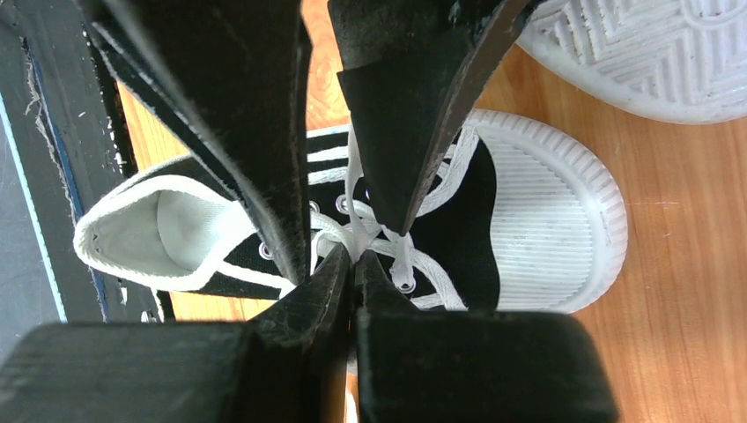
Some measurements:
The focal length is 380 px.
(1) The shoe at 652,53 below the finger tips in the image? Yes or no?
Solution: no
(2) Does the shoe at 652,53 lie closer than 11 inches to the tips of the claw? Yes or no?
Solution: yes
